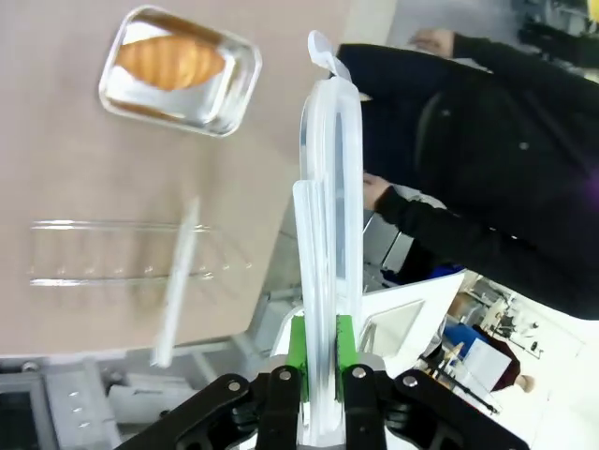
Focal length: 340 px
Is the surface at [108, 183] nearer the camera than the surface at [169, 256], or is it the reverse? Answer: the surface at [108, 183]
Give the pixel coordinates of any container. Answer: [229, 103]
